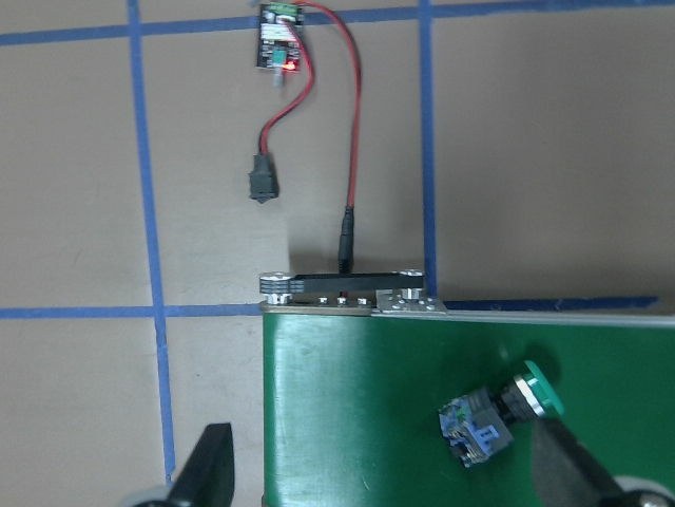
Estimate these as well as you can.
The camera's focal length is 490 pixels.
[request] Of the two, point (299, 136) and point (305, 333), which is closest to the camera?
[reply] Point (305, 333)
[request] Estimate the camera's range to point (413, 174). Round it.
[reply] 41 cm
[request] depth from camera for point (534, 95)
Round it.
[reply] 39 cm
[request] Is point (480, 194) out past 24 cm from the camera? (yes/no)
[reply] Yes
[request] What distance is point (589, 254) from the camera at? Round it.
[reply] 40 cm
[request] Compute the depth of point (641, 150) in camera coordinates. Round it.
[reply] 39 cm
